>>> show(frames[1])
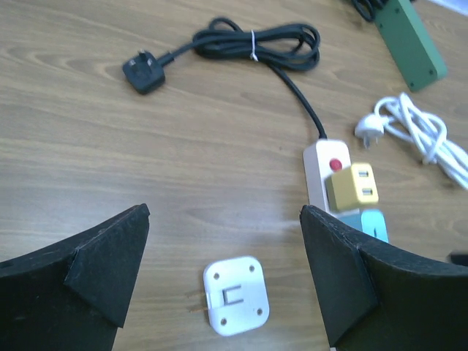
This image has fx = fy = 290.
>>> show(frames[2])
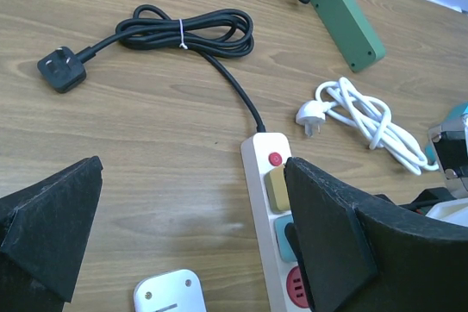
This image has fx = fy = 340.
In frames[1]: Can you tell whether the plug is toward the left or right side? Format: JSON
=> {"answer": "right"}
